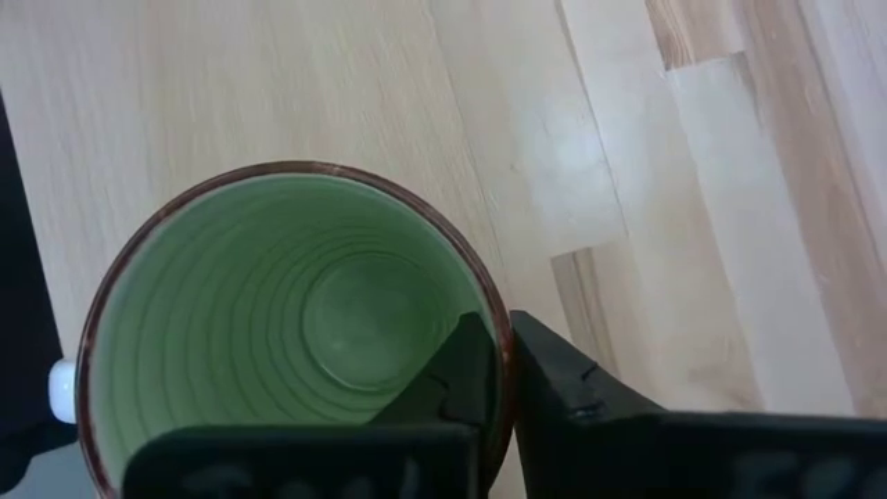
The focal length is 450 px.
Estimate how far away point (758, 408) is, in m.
0.232
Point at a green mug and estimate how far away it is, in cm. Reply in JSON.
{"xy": [291, 286], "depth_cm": 15.1}
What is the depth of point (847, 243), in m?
0.234
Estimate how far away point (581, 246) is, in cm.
23.7
